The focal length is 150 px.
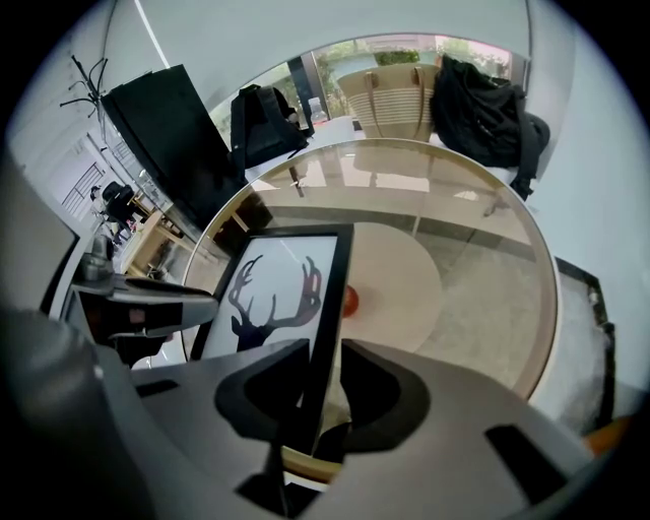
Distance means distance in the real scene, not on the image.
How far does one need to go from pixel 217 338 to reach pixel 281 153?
742mm

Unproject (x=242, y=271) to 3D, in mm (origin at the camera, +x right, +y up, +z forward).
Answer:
(-86, -11, 145)

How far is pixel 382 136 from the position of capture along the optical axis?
413 mm

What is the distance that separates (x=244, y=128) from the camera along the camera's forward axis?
0.511 metres

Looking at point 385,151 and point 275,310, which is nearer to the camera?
point 275,310

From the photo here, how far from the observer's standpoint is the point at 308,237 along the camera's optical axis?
0.141 metres

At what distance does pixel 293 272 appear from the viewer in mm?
132

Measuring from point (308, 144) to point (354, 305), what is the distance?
0.689 m

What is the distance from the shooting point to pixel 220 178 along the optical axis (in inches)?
23.49

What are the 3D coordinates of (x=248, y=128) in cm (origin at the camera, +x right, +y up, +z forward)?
(-35.6, 60.7, 52.8)

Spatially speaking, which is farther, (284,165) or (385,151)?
(284,165)

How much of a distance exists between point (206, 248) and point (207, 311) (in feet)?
0.706

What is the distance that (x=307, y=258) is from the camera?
134 mm

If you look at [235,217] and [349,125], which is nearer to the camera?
[235,217]

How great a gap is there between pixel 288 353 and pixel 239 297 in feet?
0.289

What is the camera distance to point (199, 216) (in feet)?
1.806

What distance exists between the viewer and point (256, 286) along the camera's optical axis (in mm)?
136

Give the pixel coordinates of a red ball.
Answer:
(349, 300)
